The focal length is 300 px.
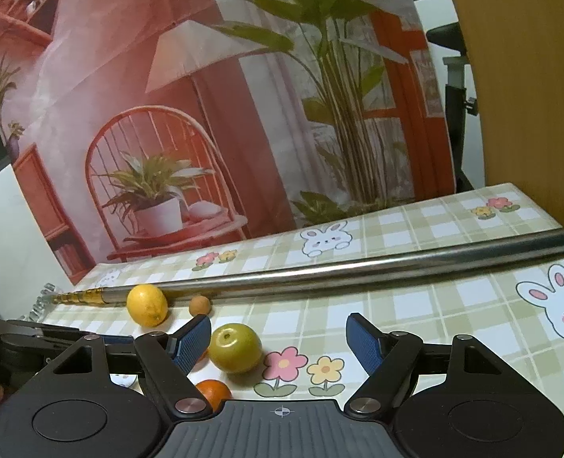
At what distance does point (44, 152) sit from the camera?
0.651 m

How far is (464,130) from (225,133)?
2.229 ft

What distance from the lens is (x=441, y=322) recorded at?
219 mm

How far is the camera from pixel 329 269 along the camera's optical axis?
0.984 feet

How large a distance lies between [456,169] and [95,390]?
0.965 meters

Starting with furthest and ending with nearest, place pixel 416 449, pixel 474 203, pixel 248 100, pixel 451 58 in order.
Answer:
pixel 451 58
pixel 248 100
pixel 474 203
pixel 416 449

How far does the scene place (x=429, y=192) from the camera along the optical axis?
597 millimetres

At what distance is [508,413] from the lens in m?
0.040

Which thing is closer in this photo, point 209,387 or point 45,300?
point 209,387

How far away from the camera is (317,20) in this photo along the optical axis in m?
0.477

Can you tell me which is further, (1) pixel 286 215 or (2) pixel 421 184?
(1) pixel 286 215

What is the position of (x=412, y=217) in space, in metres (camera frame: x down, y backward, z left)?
(-0.018, -0.392, -0.184)

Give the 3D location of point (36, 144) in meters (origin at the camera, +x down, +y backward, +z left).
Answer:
(-0.270, -0.640, 0.731)

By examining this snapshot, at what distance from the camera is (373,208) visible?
2.098 ft

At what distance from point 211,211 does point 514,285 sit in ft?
2.066

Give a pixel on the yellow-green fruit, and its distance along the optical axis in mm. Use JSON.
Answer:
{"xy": [235, 347], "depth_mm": 226}

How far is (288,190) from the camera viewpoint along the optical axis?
658 mm

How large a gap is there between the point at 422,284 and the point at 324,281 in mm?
101
